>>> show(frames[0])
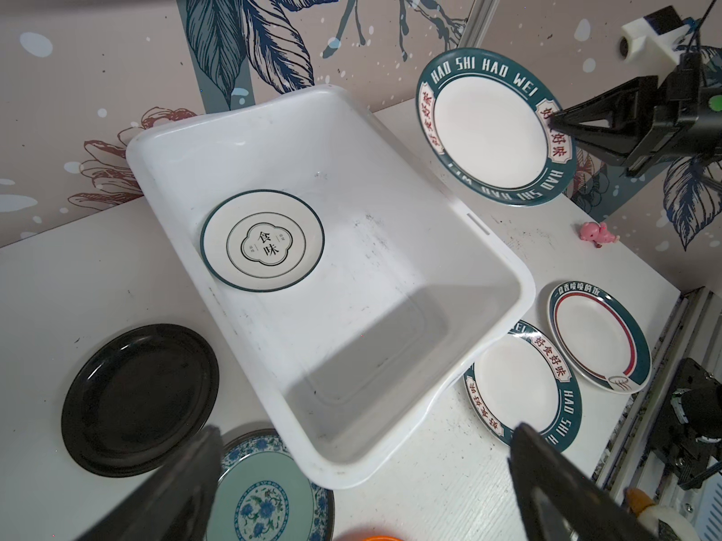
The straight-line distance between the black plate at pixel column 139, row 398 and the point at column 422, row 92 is 0.432 m.
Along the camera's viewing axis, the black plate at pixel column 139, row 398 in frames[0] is 0.352 m out.
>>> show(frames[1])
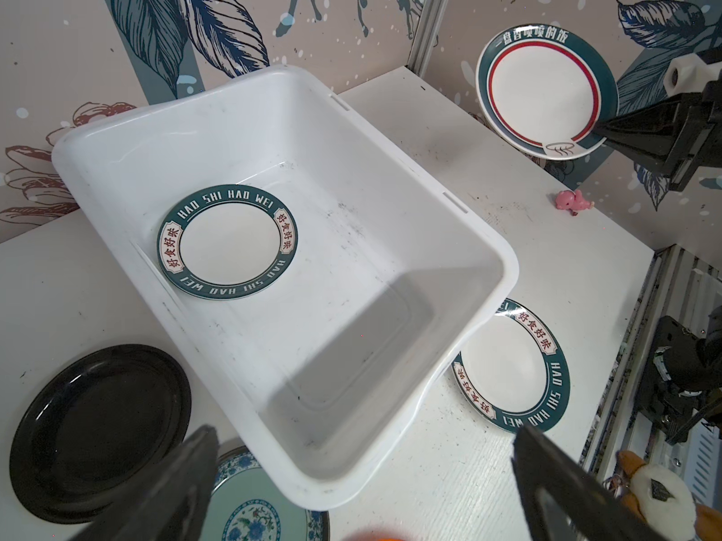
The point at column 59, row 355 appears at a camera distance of 0.348 m.
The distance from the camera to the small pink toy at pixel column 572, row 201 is 0.604 m.
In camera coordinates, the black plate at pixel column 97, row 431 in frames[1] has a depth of 0.316 m.
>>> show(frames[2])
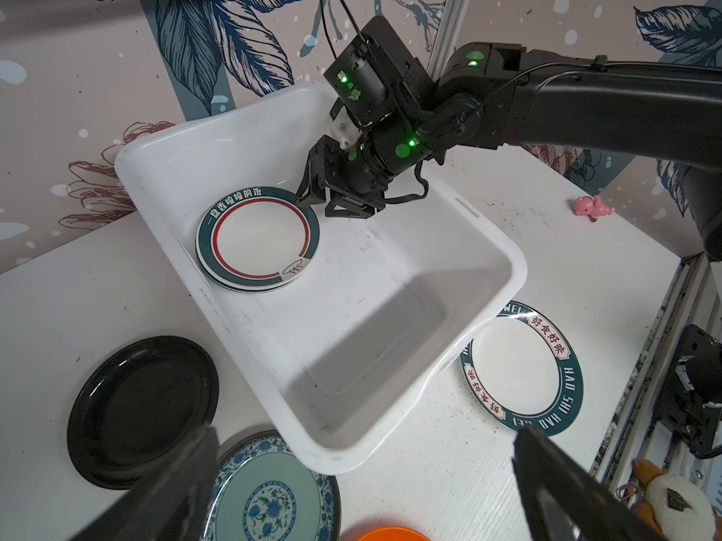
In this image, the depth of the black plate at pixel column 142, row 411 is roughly 0.357 m.
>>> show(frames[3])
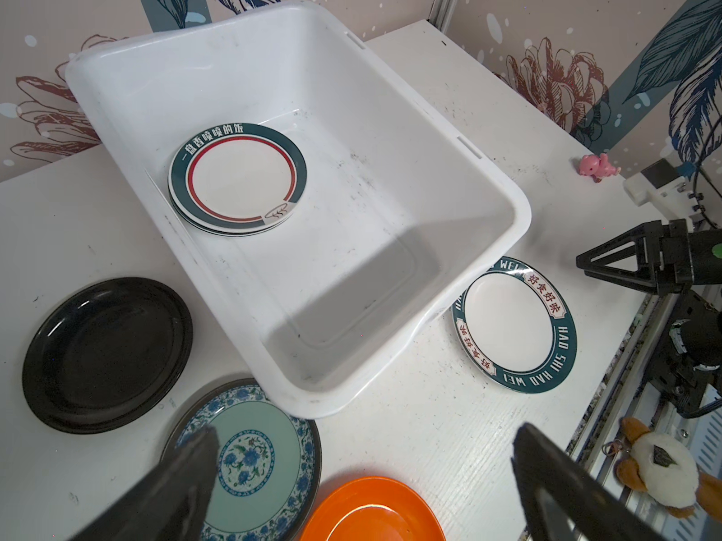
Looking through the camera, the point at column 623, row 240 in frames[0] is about 0.696 m away.
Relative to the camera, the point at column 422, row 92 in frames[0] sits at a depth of 0.284 m.
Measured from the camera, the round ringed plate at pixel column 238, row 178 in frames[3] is 0.437 m away.
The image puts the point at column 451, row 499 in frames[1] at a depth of 0.351 m.
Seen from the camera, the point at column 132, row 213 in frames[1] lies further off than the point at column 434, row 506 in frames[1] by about 0.053 m.
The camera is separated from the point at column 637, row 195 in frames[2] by 0.645 m.
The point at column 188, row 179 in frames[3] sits 0.412 m from the camera.
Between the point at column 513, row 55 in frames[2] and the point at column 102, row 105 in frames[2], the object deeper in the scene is the point at column 102, row 105 in frames[2].
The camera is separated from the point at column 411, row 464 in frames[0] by 0.376 m.
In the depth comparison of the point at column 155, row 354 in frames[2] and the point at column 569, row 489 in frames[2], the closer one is the point at column 569, row 489 in frames[2].
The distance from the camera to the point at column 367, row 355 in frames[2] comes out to 0.425 m.
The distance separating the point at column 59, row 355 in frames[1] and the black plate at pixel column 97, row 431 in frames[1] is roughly 0.101 m.
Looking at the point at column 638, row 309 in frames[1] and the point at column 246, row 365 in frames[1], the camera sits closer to the point at column 246, row 365 in frames[1].
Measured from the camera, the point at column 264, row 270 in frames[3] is 0.400 m away.
